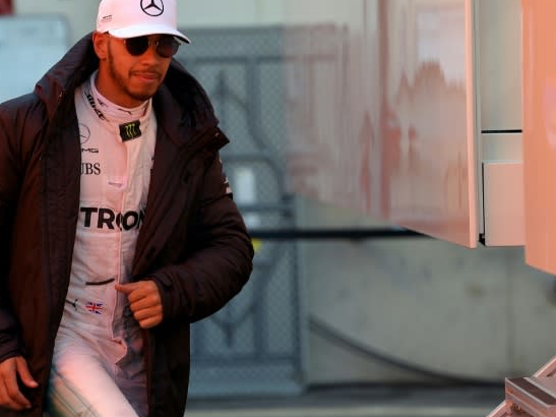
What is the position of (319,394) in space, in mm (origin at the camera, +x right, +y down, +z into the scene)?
(265, 1179, 18695)

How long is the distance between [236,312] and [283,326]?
31 centimetres

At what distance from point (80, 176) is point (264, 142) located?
10.6 m

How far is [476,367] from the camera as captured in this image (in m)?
18.8

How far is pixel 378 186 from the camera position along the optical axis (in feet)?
30.9

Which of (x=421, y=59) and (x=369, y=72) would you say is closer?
(x=421, y=59)

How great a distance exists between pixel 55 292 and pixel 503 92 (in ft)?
4.27

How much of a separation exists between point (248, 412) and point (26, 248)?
9.66 meters

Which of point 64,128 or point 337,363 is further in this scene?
point 337,363

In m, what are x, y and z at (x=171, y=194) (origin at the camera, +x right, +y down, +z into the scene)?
(-0.29, -0.04, 8.09)

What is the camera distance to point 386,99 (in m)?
9.01

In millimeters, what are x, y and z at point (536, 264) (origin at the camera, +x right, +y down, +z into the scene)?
(551, 120, 6272)

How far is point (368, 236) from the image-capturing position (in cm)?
1835

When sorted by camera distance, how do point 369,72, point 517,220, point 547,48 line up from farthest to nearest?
point 369,72, point 517,220, point 547,48

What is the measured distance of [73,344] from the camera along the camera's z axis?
7958 millimetres

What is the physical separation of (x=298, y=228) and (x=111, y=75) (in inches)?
405

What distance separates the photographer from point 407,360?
62.0 feet

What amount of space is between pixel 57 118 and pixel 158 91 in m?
0.64

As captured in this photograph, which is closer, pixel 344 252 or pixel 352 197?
pixel 352 197

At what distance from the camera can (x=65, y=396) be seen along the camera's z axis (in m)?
7.74

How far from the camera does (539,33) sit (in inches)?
247

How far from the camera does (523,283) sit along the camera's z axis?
18.5 metres

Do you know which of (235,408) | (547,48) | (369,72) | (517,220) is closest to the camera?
(547,48)
